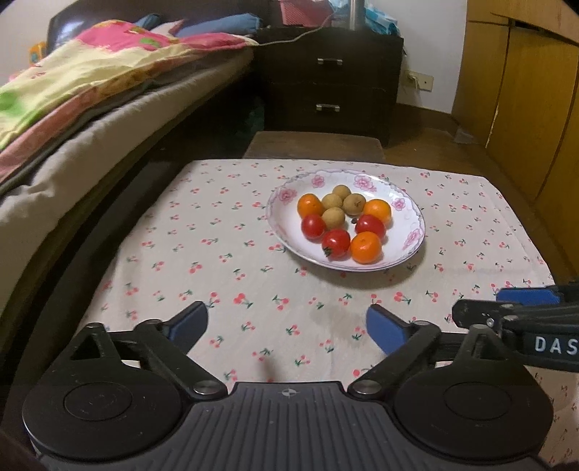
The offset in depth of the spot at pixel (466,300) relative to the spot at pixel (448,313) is -93 millimetres.
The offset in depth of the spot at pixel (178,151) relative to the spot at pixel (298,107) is -557 millimetres.
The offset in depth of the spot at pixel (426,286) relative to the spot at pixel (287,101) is -722 millimetres.
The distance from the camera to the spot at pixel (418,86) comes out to 1165 millimetres.
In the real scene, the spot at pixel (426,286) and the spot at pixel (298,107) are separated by 957 millimetres, point to point.
